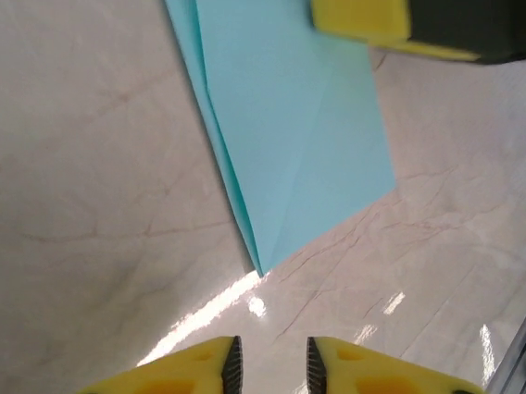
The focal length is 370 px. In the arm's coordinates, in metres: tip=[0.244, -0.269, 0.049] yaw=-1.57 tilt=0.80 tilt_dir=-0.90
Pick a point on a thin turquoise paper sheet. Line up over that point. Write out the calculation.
Thin turquoise paper sheet: at (285, 92)
Going straight down, the gripper lands at: (207, 325)
Gap right in the picture ≈ 0.032 m
Gap up in the picture ≈ 0.084 m
Picture right, in the arm's axes = (cos(yaw), sin(yaw)) = (cos(-1.57), sin(-1.57)) = (0.001, -1.000)
Picture up, in the arm's axes = (-sin(yaw), cos(yaw)) = (1.000, 0.001)
Move = gap right * picture right + gap up * picture up = 0.032 * (0.001, -1.000) + 0.084 * (1.000, 0.001) = (0.084, -0.032) m
Target = tip + move = (0.244, -0.269) + (0.084, -0.032) = (0.328, -0.301) m
Length of the move = sqrt(0.084^2 + (-0.032)^2) = 0.090 m
Lined up already (within 0.02 m)? 0.090 >= 0.02, so no
